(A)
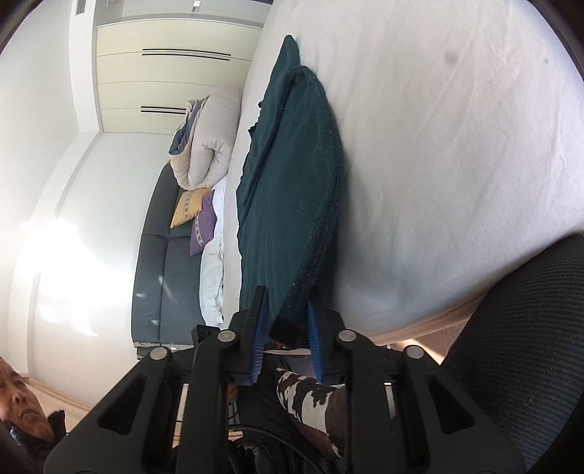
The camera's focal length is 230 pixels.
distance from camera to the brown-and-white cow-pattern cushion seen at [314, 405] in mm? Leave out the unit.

267

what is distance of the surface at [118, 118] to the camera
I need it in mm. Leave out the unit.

2195

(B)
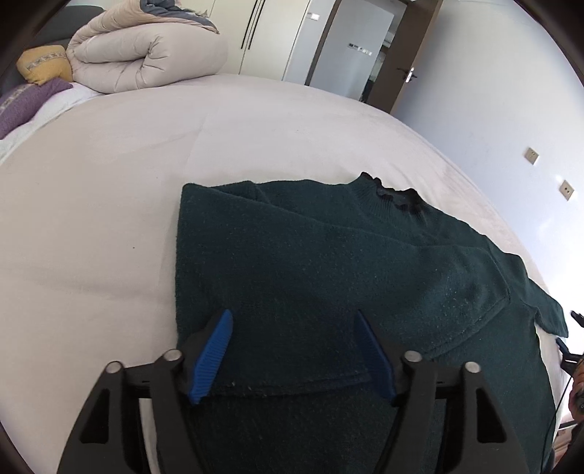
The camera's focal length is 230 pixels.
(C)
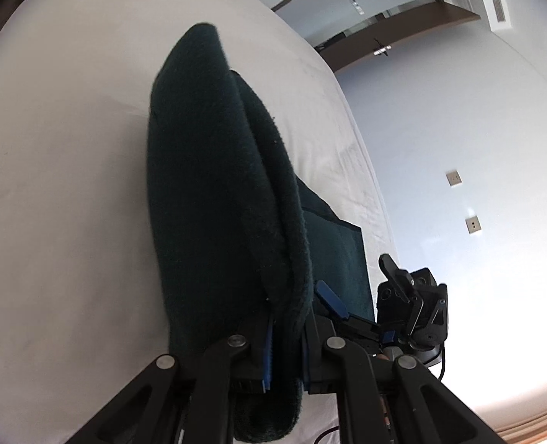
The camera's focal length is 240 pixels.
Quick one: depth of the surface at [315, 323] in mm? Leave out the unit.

91

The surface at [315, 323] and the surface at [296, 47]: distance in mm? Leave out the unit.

898

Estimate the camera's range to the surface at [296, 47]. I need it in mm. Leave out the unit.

676

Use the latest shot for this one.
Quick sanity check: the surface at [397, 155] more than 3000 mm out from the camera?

No.

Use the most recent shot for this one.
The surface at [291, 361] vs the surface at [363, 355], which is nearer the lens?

surface at [363, 355]

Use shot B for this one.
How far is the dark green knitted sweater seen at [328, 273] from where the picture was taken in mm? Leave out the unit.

137

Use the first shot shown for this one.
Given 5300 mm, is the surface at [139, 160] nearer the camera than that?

Yes.

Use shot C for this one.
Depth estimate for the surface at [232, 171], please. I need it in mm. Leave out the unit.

97

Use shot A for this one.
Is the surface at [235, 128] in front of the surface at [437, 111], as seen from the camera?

No.

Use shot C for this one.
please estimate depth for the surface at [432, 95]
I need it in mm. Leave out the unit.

1152

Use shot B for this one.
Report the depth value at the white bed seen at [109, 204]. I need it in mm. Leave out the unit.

136

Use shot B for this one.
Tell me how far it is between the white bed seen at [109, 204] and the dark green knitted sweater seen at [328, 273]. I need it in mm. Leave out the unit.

182

